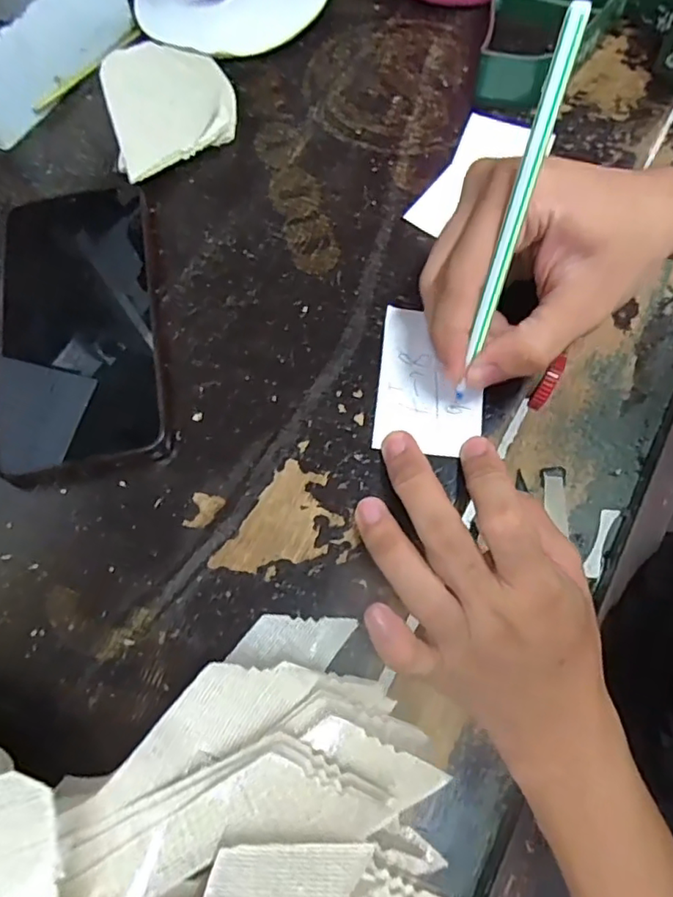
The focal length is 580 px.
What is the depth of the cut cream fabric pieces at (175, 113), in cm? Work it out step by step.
Edge pixels: (142, 42), (142, 182)
True span ≈ 8.4 cm
Span in the image = 182 − 42 = 140 px
Depth = focal length × true span / span in the image = 580 × 8.4 / 140 = 34.8 cm
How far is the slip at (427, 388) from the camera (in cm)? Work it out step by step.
Edge pixels: (423, 312), (423, 452)
True span ≈ 6.6 cm
Span in the image = 452 − 312 = 140 px
Depth = focal length × true span / span in the image = 580 × 6.6 / 140 = 27.3 cm
